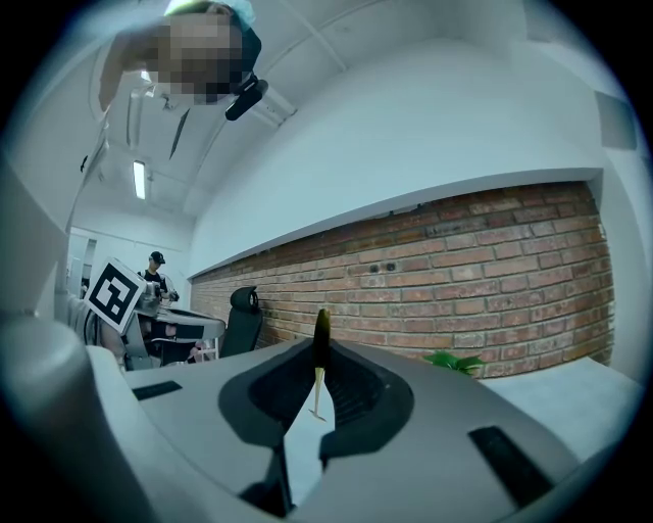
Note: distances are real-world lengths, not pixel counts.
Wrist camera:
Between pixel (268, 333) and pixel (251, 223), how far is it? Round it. 82 centimetres.
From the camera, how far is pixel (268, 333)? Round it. 98 centimetres.
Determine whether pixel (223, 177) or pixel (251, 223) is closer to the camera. Pixel (251, 223).
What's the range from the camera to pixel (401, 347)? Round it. 52 centimetres.
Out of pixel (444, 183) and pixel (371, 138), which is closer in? Pixel (444, 183).
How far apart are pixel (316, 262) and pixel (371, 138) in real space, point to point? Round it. 68 centimetres.
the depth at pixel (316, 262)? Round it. 84 centimetres.
